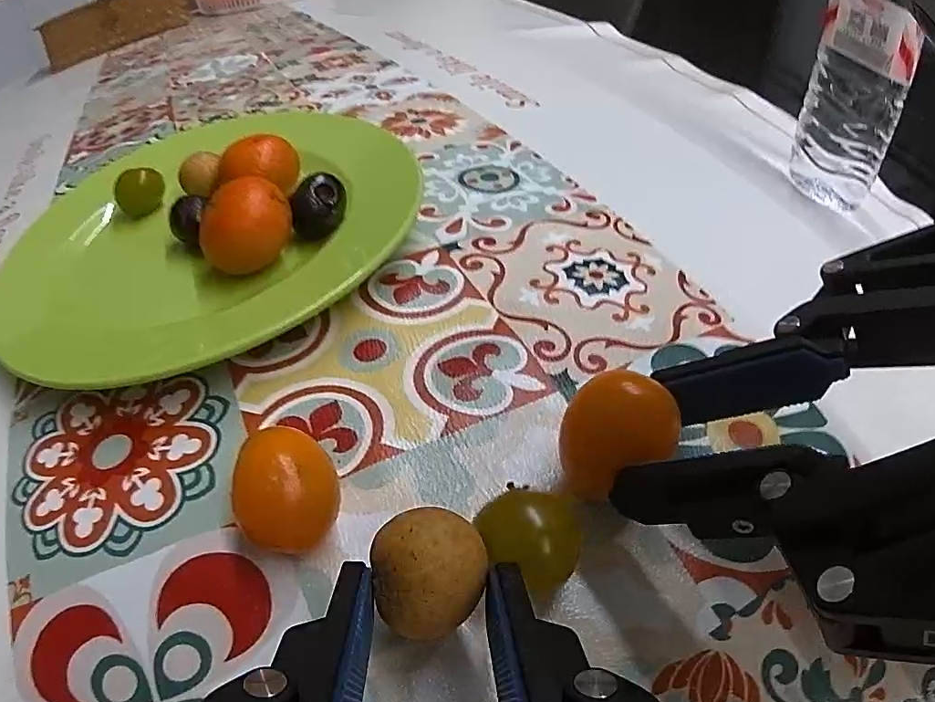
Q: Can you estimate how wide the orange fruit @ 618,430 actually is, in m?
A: around 0.024 meters
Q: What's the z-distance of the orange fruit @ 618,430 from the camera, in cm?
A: around 13.2 centimeters
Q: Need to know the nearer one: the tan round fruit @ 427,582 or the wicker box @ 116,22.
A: the tan round fruit
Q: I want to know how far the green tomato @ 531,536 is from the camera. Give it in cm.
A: around 12.9 centimeters
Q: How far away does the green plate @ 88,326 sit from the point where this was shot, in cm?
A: around 20.3 centimeters
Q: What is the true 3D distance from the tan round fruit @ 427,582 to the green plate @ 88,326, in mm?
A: around 186 millimeters
